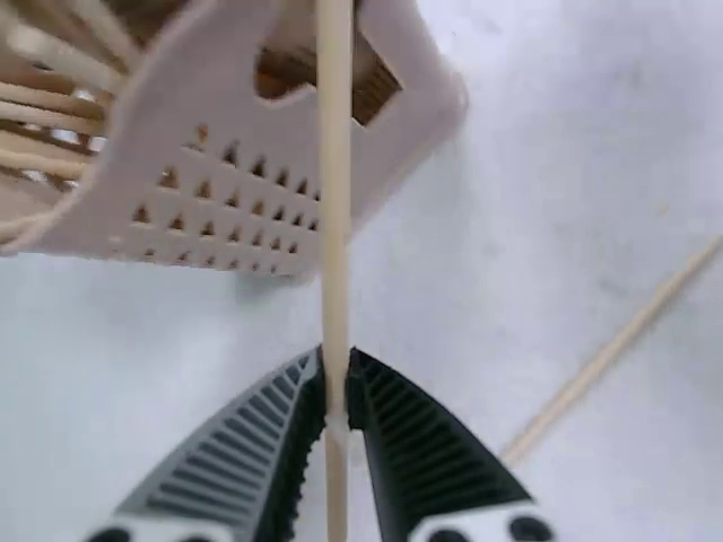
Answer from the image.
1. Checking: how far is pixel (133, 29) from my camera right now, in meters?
0.134
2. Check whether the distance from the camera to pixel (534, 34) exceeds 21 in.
No.
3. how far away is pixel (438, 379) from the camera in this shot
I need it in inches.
9.8
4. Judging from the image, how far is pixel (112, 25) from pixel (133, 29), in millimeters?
7
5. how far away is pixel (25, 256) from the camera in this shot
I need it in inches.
16.0
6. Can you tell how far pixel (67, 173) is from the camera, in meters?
0.172
